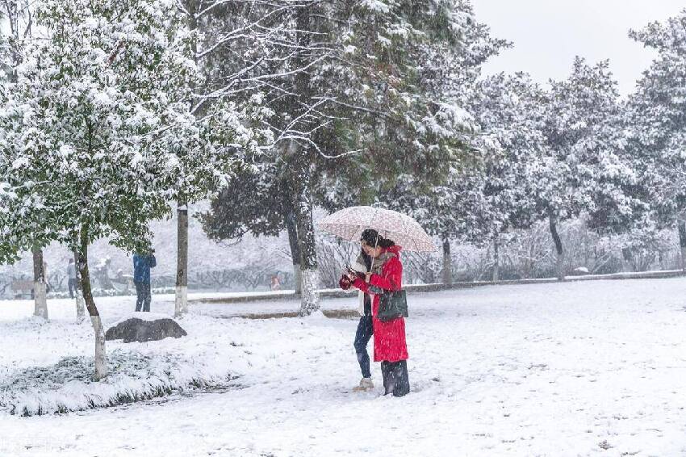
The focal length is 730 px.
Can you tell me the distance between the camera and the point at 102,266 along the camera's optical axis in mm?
45344

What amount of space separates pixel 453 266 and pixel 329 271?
10.3m

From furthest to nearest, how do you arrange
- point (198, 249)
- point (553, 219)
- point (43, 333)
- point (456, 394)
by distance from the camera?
1. point (198, 249)
2. point (553, 219)
3. point (43, 333)
4. point (456, 394)

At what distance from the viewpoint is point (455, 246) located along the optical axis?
46156 mm

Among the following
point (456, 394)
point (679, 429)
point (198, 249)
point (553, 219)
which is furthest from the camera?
point (198, 249)

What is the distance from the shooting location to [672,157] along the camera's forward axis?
3922cm

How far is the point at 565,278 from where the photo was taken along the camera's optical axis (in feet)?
131

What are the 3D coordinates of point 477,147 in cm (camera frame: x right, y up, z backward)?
(380, 229, -2075)

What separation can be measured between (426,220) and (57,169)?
67.2ft

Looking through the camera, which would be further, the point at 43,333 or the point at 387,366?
the point at 43,333

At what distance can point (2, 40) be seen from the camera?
12703 mm

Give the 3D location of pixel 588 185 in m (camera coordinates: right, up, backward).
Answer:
(12.35, 2.17, -36.91)

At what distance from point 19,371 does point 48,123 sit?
12.7ft

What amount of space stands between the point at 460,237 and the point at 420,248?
2467 centimetres

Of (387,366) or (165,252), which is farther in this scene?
(165,252)

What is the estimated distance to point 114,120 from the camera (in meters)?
8.79

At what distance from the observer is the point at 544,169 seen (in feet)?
111

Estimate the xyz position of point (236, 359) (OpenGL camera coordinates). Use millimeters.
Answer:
(-1734, -2127, -11906)

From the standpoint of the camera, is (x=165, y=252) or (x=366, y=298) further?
(x=165, y=252)

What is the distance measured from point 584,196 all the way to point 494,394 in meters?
30.5

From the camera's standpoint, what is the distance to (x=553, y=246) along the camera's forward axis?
1852 inches

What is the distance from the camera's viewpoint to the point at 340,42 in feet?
57.0

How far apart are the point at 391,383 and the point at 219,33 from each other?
1309 cm
